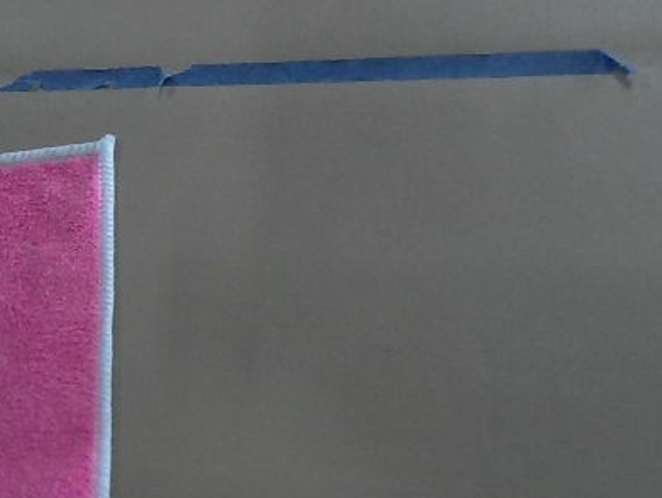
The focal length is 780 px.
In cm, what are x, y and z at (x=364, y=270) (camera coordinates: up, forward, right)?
(-0.8, 30.5, 1.3)

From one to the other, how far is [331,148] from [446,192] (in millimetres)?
51

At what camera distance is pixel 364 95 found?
32.0 centimetres

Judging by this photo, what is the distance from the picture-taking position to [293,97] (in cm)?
32.8

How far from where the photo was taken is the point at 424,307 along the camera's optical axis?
0.973 ft

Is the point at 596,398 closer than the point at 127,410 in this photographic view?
Yes

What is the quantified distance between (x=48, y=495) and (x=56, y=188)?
0.128 metres

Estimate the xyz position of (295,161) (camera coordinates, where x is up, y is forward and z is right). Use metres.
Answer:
(0.036, 0.322, -0.015)

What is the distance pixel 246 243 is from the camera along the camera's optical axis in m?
0.320

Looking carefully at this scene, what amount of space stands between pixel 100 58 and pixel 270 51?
8.2cm

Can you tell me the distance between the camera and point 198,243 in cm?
32.5

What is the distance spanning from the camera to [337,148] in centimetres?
31.9

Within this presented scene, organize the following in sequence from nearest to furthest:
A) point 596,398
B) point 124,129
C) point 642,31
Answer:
point 596,398 < point 642,31 < point 124,129

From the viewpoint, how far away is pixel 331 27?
33.0cm

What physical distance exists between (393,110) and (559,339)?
0.111 m

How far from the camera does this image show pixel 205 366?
0.313 meters

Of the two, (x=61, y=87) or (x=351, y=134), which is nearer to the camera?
(x=351, y=134)

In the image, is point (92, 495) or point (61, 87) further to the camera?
point (61, 87)

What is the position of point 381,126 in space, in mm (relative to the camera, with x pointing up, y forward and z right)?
(50, 315, 21)

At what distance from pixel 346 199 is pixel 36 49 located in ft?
0.558

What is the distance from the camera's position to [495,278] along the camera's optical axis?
0.958 ft

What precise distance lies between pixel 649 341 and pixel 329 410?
0.118 m

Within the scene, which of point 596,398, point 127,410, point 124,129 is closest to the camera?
point 596,398
